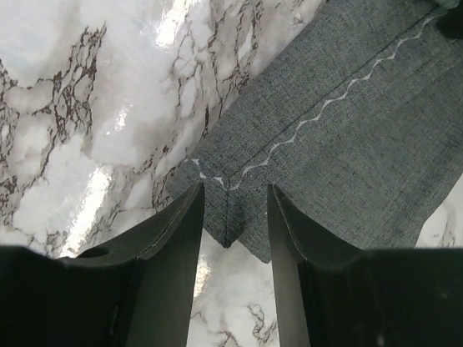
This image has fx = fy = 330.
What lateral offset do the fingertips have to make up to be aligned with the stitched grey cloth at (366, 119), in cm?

right 8.6

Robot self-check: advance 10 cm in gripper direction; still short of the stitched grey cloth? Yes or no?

No.

